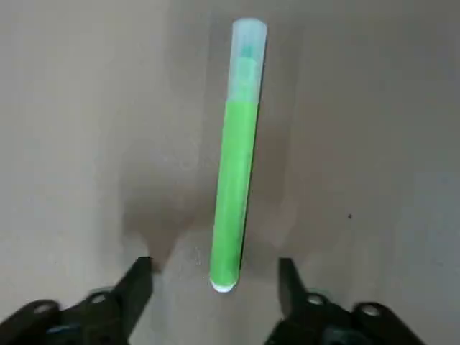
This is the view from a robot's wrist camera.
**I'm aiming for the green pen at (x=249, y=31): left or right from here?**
right

